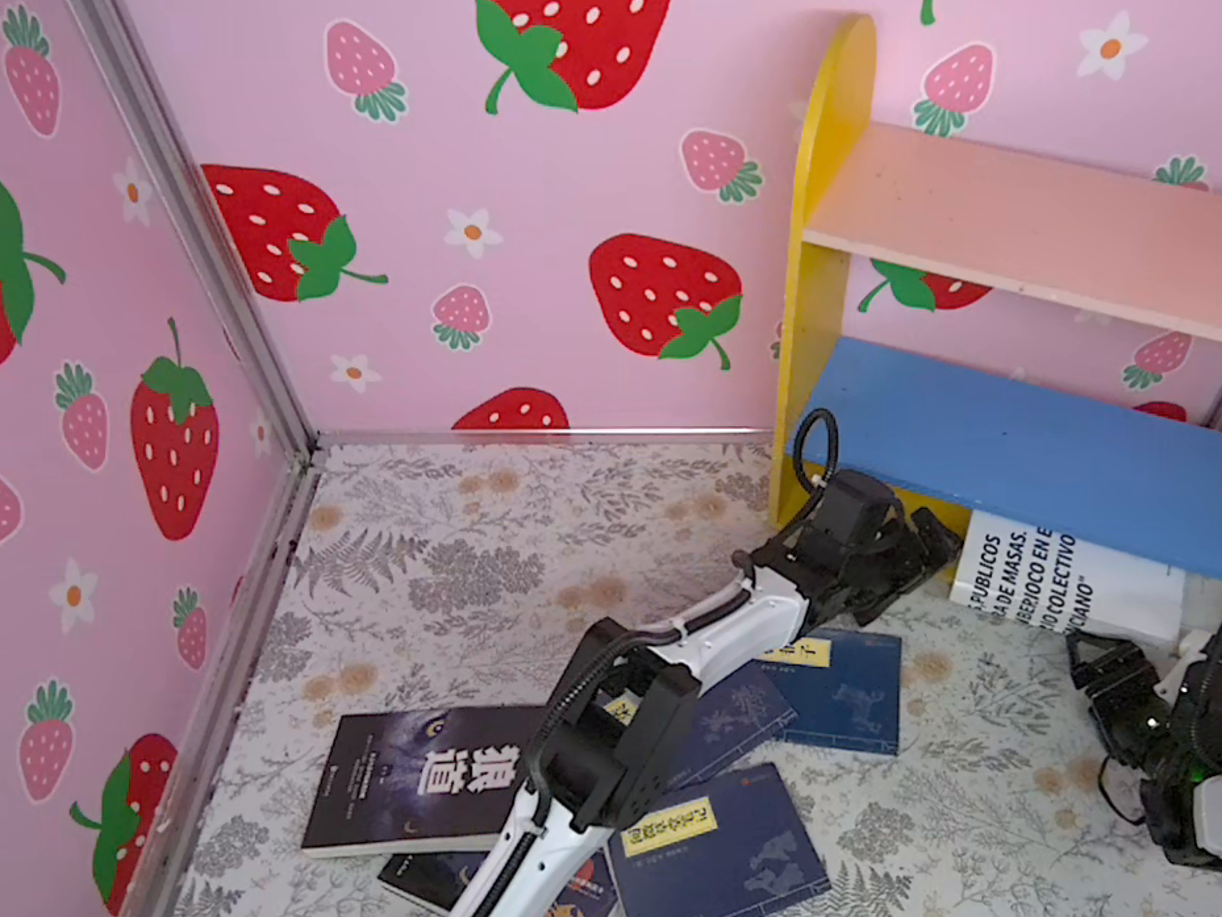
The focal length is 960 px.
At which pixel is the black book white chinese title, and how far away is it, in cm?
(395, 783), 91.6 cm
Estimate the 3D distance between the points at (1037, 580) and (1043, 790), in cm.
20.8
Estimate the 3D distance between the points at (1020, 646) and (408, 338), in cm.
79.6
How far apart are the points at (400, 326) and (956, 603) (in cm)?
72.2
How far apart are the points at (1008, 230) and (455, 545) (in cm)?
69.4
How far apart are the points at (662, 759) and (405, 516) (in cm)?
61.7
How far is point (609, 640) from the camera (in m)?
0.68
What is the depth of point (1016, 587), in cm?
98.4
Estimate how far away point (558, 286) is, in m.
1.12
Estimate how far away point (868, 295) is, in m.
1.13
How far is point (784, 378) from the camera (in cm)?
96.6
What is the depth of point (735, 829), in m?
0.90
